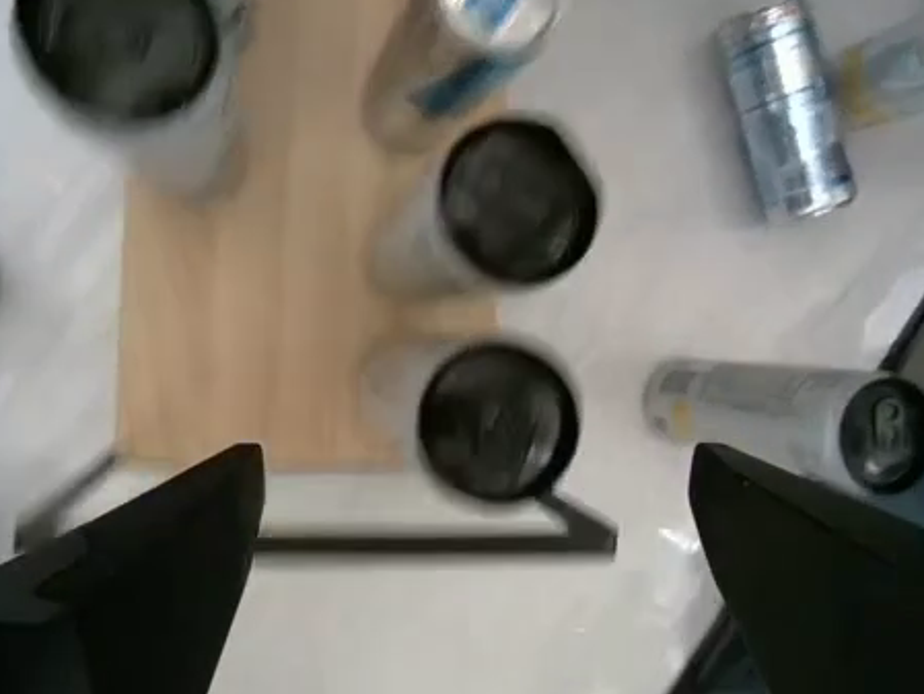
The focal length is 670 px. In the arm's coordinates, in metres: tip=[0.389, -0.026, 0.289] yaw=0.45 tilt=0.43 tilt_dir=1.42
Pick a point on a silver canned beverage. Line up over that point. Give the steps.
Silver canned beverage: pixel (776, 73)
Going straight down, the gripper lands at: (312, 394)
Offset right in the image ~ 0.282 m
Offset up in the image ~ 0.193 m
Image right, in the arm's axes = (cos(yaw), sin(yaw)) = (cos(0.45), sin(0.45)) = (0.900, 0.435)
Image up, in the arm's axes = (-sin(yaw), cos(yaw)) = (-0.435, 0.900)
Move = offset right * image right + offset up * image up = 0.282 * (0.900, 0.435) + 0.193 * (-0.435, 0.900) = (0.170, 0.296) m
Goal = tip + move = (0.389, -0.026) + (0.170, 0.296) = (0.559, 0.270) m
Distance to move = sqrt(0.170**2 + 0.296**2) = 0.341 m
Lined up to begin with (within 0.02 m)? 0.341 >= 0.02, so no
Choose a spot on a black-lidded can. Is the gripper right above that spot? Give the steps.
Black-lidded can: pixel (470, 400)
Going straight down, the gripper lands at: (312, 394)
Offset right in the image ~ 0.033 m
Offset up in the image ~ 0.005 m
Image right, in the arm's axes = (cos(yaw), sin(yaw)) = (cos(0.45), sin(0.45)) = (0.900, 0.435)
Image up, in the arm's axes = (-sin(yaw), cos(yaw)) = (-0.435, 0.900)
Move = offset right * image right + offset up * image up = 0.033 * (0.900, 0.435) + 0.005 * (-0.435, 0.900) = (0.028, 0.019) m
Goal = tip + move = (0.389, -0.026) + (0.028, 0.019) = (0.417, -0.007) m
Distance to move = sqrt(0.028**2 + 0.019**2) = 0.034 m
Lined up (within 0.02 m)? 0.034 >= 0.02, so no
